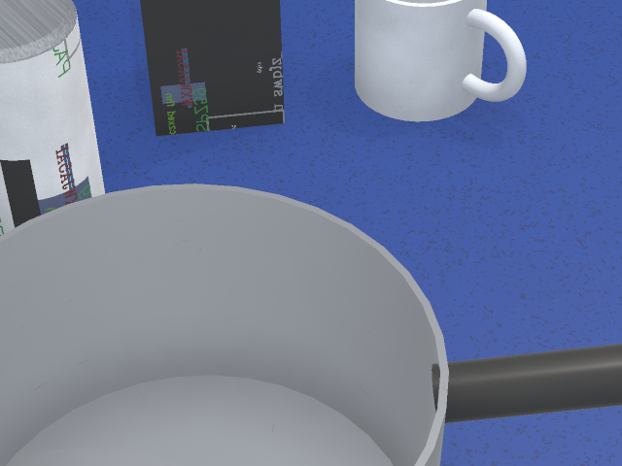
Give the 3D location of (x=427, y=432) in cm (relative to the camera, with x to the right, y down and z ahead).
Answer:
(4.5, 7.7, 54.5)

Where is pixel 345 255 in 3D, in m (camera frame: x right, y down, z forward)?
(0.014, 0.009, 0.566)

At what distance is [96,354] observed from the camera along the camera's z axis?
62.3 cm

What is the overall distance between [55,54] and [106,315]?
0.126 meters

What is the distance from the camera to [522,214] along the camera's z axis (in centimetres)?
73.1

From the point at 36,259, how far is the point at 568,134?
332mm

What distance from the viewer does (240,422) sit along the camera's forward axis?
62.8 centimetres

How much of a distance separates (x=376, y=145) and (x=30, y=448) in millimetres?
263

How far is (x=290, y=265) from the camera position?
590mm

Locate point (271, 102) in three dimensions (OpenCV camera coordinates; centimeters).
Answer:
(-2.2, -7.2, 77.7)

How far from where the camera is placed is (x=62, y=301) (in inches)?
23.38

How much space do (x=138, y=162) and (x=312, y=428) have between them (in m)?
0.212

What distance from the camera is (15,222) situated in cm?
70.4

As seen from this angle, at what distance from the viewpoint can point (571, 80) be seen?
2.671 ft

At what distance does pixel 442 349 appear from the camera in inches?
20.01

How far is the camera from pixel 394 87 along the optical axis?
2.548ft
